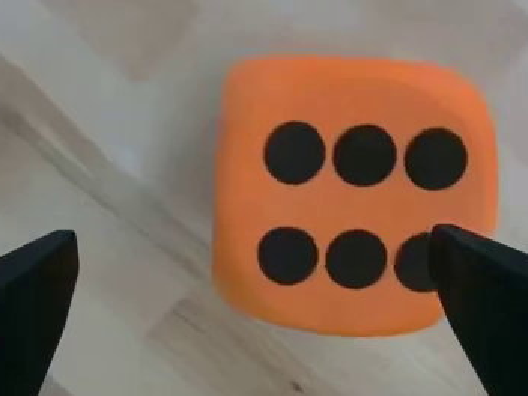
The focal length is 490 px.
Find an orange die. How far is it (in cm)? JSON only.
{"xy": [360, 161], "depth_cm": 13.1}
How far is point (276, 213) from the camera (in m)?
0.134
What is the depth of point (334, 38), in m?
0.205
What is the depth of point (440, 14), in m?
0.202
